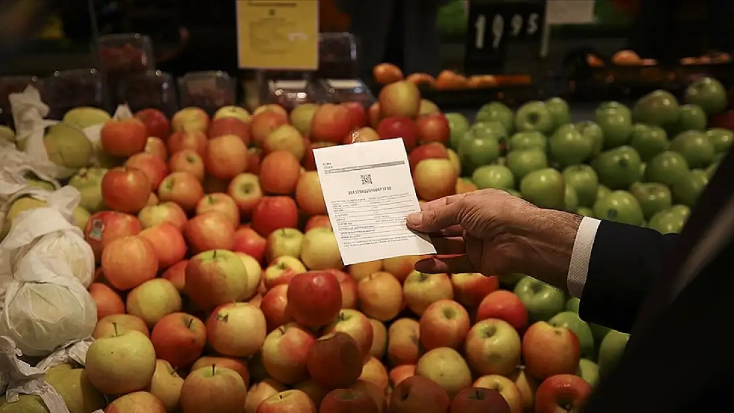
At what distance from the camera does the white shirt cuff appear?
a) 1.34 m
b) 0.62 m
c) 0.91 m
Answer: a
Jaw opening for the white paper document?
a) 0.12 m
b) 0.07 m
Answer: a
Please estimate the real-world length of the white shirt cuff, taking its longest visible dimension.
a) 0.20 m
b) 0.06 m
c) 0.11 m
Answer: c
What depth would a depth sensor at the camera report for the white paper document?
a) 0.72 m
b) 0.39 m
c) 0.21 m
d) 1.32 m
Answer: d
distance camera the dark suit sleeve
a) 0.61 m
b) 1.32 m
Answer: b
